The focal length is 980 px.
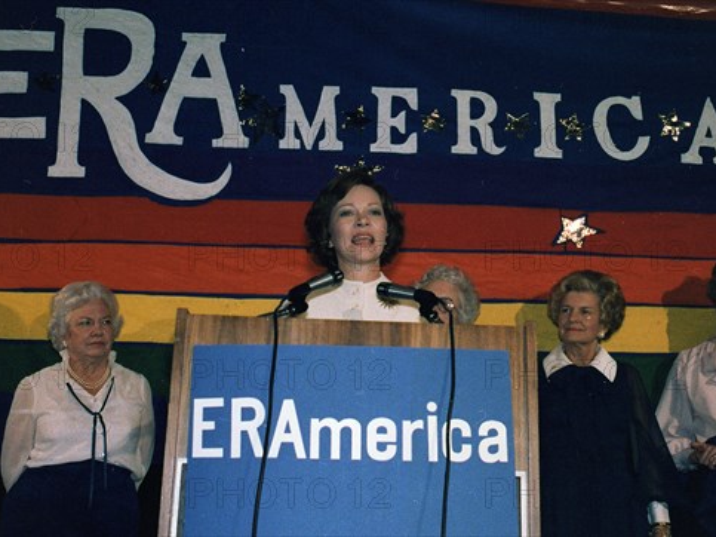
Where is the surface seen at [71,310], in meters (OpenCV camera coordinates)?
(-1.00, 0.15, 3.41)

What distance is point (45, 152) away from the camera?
12.6 feet

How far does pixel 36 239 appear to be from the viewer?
3.80 metres

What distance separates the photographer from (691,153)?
412 centimetres

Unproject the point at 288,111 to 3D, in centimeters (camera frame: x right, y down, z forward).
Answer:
(-28, -63, 396)

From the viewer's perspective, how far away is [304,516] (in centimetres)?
177

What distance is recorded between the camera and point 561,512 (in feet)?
10.1

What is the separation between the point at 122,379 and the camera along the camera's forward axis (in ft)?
11.2

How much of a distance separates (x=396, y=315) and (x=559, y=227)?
5.01 ft

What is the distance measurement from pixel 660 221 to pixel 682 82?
62cm

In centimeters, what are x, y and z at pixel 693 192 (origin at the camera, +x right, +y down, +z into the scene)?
(138, -32, 410)

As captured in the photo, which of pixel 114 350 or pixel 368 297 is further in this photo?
pixel 114 350

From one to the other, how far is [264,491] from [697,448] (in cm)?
206

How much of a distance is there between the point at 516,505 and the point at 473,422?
0.56ft

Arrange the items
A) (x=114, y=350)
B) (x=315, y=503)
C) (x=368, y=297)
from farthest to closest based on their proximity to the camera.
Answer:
1. (x=114, y=350)
2. (x=368, y=297)
3. (x=315, y=503)

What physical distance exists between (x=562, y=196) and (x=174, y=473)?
2.61 metres

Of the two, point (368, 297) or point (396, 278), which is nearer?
point (368, 297)

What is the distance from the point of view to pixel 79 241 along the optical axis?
3.81m

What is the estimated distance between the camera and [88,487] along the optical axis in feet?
10.4

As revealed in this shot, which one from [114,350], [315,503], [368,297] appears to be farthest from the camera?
[114,350]

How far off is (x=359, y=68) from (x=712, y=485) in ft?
6.77

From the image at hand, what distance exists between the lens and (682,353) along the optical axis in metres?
3.71

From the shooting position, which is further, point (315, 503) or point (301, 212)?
point (301, 212)
